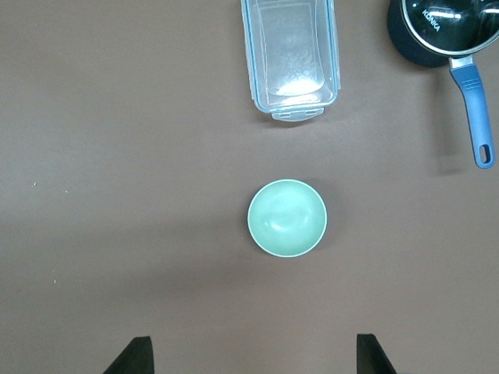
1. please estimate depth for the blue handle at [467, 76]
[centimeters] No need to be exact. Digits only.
52
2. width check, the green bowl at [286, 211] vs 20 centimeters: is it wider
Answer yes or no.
No
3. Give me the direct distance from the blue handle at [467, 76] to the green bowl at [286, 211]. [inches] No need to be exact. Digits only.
14
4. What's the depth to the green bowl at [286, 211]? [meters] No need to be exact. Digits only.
0.62
